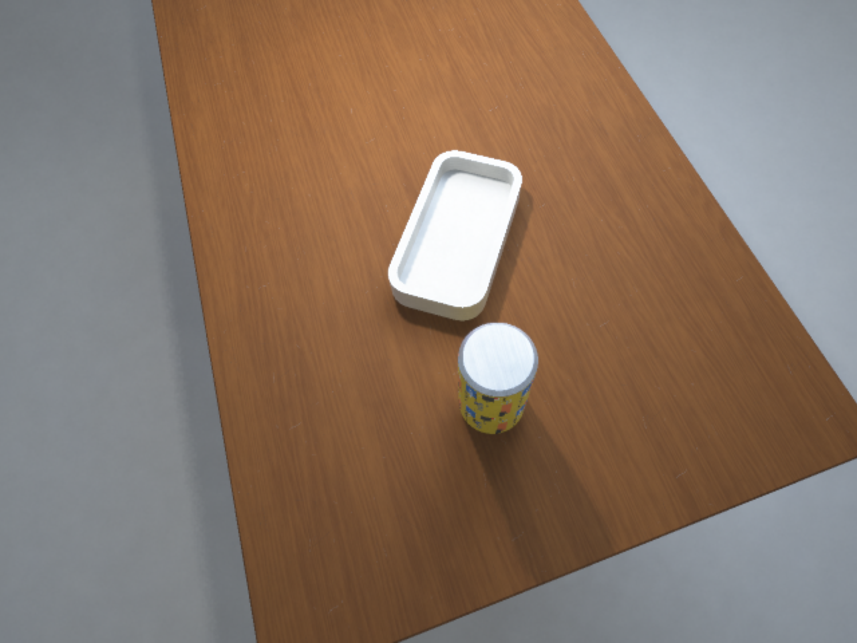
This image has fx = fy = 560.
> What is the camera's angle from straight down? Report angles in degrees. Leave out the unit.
26
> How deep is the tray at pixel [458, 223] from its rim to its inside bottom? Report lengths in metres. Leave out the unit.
0.02
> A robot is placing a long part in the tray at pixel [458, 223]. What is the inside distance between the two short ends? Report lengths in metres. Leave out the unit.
0.19
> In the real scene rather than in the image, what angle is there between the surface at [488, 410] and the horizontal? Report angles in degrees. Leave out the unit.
90
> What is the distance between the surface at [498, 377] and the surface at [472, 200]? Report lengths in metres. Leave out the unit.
0.29
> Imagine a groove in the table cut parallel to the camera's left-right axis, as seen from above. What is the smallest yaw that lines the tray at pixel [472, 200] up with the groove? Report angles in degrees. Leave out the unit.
72
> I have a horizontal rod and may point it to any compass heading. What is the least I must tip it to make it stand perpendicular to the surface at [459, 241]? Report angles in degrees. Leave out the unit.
90
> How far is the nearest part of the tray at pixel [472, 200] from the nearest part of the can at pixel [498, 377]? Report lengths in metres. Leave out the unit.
0.06
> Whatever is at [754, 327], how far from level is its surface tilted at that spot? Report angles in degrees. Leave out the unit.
0
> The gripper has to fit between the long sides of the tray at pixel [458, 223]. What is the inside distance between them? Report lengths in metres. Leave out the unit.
0.09
